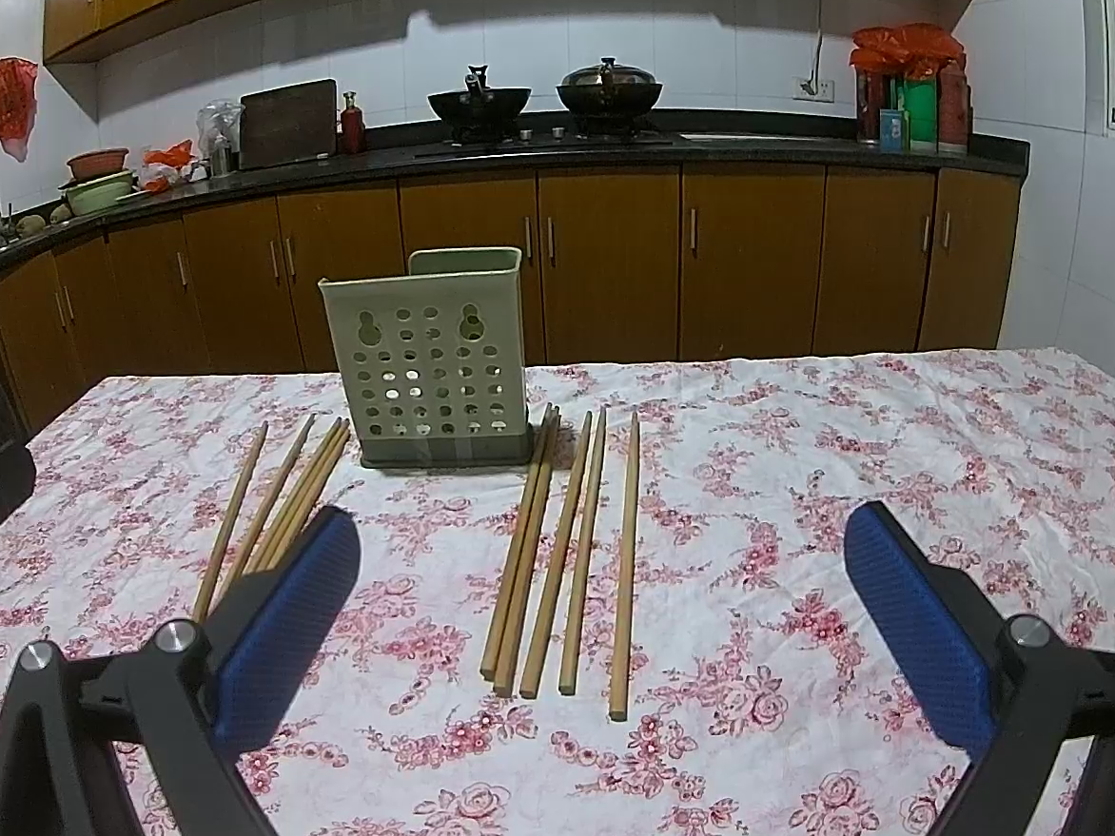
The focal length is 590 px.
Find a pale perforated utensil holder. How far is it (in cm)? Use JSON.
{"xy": [431, 340], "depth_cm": 37.1}
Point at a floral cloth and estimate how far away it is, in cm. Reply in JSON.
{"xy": [775, 774], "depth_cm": 18.8}
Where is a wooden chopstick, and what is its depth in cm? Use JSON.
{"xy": [574, 482], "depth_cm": 38.4}
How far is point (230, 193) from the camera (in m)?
1.433
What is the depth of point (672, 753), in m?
0.203
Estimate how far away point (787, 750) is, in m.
0.198
